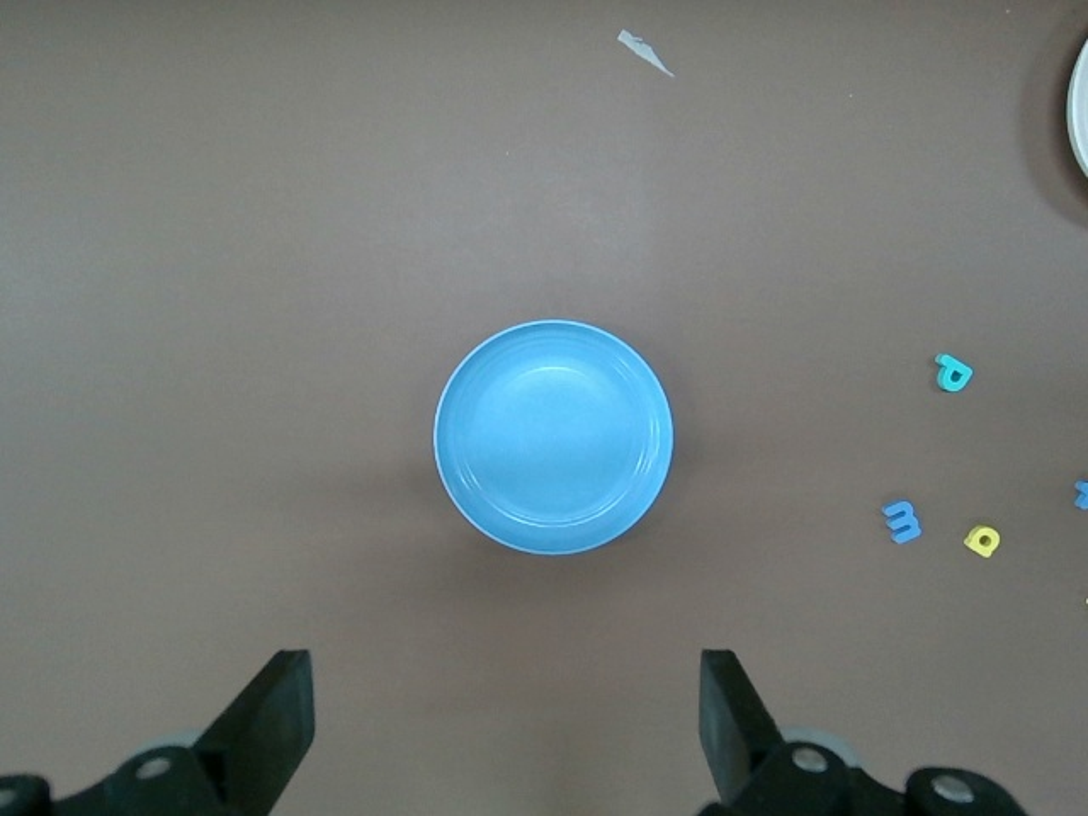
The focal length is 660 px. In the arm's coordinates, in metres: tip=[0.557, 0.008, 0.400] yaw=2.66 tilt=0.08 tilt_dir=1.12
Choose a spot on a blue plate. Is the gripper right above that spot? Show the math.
Blue plate: pixel (553, 420)
Going straight down, the gripper lands at: (536, 409)
Error right in the picture ≈ 0.014 m
Error up in the picture ≈ -0.010 m
Picture right, in the arm's axes = (cos(yaw), sin(yaw)) = (cos(2.66), sin(2.66)) = (-0.886, 0.463)
Picture up, in the arm's axes = (-sin(yaw), cos(yaw)) = (-0.463, -0.886)
Move = error right × picture right + error up × picture up = 0.014 × (-0.886, 0.463) + (-0.010) × (-0.463, -0.886) = (-0.008, 0.015) m
Goal = tip + move = (0.557, 0.008) + (-0.008, 0.015) = (0.549, 0.023) m
Length of the move = √((-0.008)² + 0.015²) = 0.017 m
Lined up (within 0.02 m)? 0.017 < 0.02, so yes
